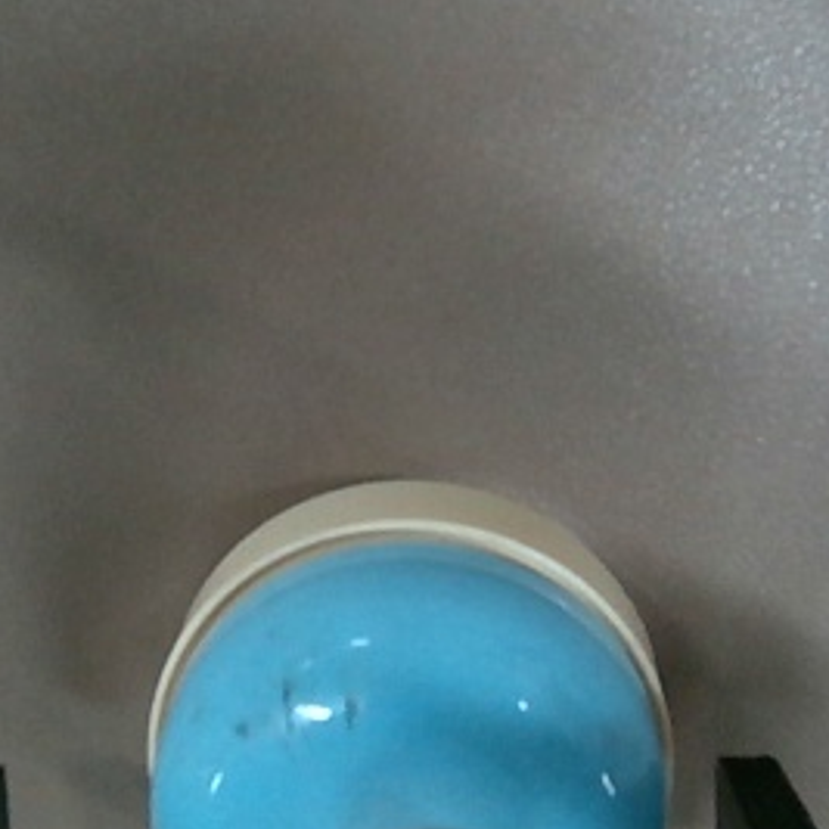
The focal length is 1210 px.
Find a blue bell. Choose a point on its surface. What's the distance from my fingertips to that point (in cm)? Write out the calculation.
Where the fingertips would meet: at (362, 784), depth ≈ 16.4 cm
Blue bell: at (395, 777), depth ≈ 11.8 cm
Ahead = object depth - fingertip depth = 11.8 - 16.4 = -4.6 cm
Right of the fingertips ≈ 0.6 cm
Down from the fingertips ≈ -1.7 cm
Straight-line distance = √(ahead² + right² + down²) = √((-4.6)² + 0.6² + (-1.7)²) = 4.9 cm
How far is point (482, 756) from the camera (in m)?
0.119
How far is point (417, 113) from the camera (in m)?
0.139
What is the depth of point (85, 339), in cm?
14.6
